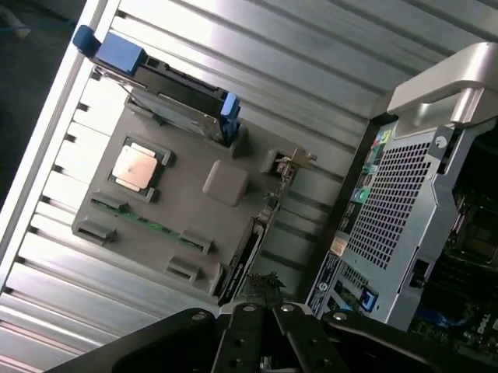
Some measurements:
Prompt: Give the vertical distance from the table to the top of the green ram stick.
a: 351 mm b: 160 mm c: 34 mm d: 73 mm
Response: c

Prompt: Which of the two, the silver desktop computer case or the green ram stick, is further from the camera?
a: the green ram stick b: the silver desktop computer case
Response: a

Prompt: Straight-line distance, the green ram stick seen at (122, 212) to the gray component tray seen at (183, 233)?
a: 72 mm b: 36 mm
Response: a

